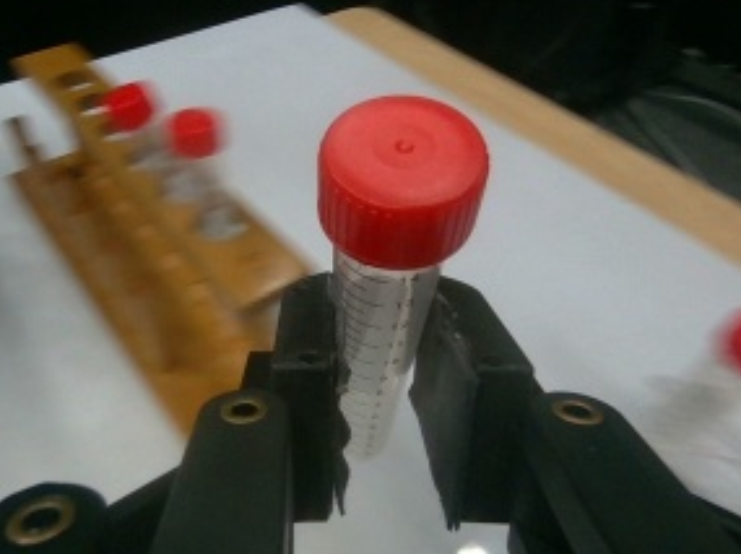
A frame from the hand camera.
the red cap at (404, 146) how wide
I need it in meters.
~0.016 metres.
What's the depth to the red cap at (404, 146)? I need it in meters.
~0.056 metres.
